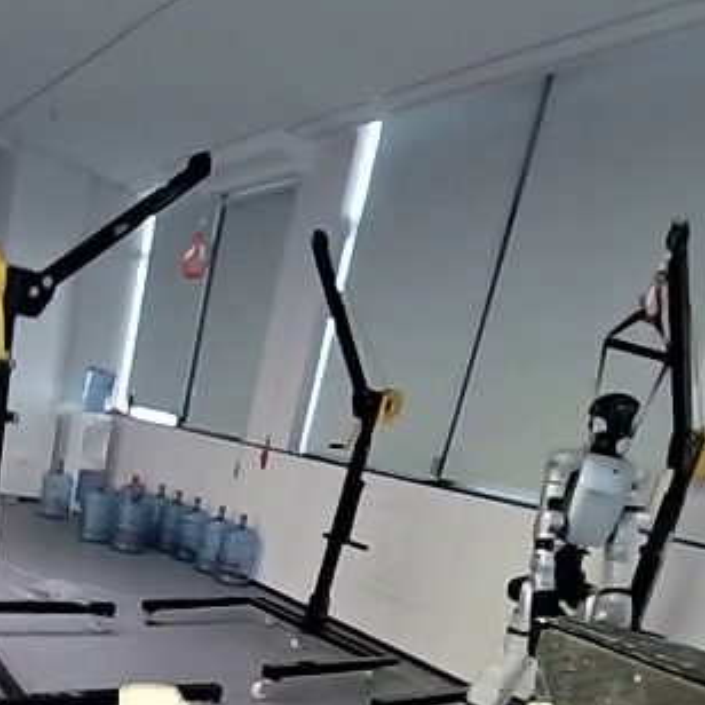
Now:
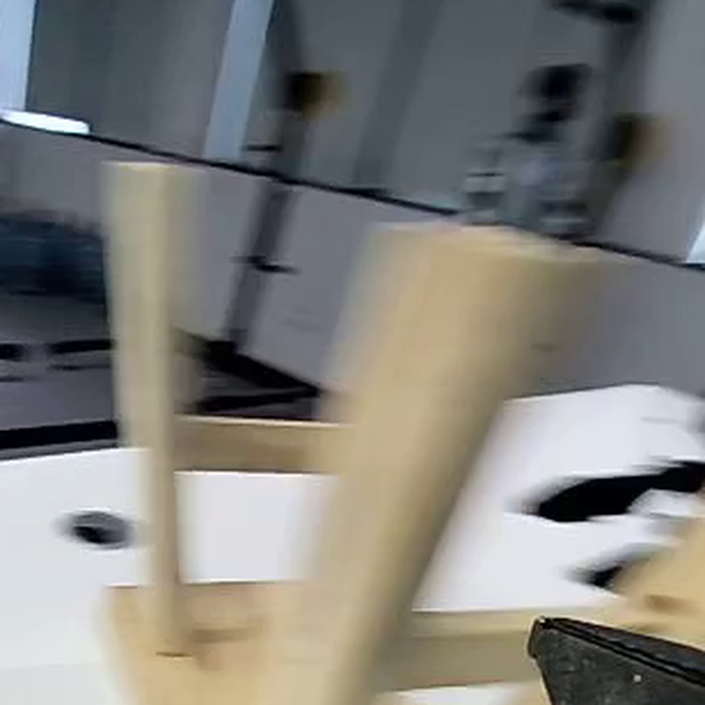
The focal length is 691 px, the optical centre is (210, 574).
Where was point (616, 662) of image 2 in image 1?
on the gripper
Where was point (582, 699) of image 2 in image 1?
on the gripper
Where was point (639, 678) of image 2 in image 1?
on the gripper
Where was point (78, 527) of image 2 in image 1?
out of view
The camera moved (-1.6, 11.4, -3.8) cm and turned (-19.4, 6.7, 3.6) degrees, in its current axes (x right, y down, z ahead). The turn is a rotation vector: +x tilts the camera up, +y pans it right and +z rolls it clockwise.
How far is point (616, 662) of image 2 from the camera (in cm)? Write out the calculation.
Same point in image 1: it moves with the camera, so can't triangulate
Depth by eye ≈ 7.9 cm
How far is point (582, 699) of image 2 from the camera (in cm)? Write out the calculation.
Same point in image 1: it moves with the camera, so can't triangulate
Depth by eye ≈ 8.6 cm
